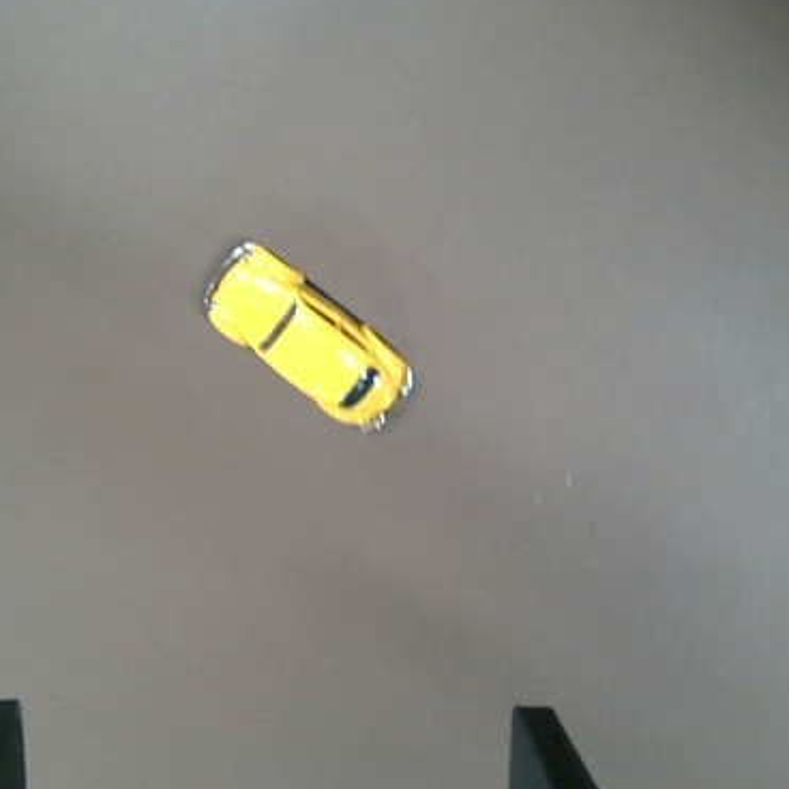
[request] Check whether the car at pixel (x=307, y=339) sits less than 10cm away from the jaw tips.
[reply] no
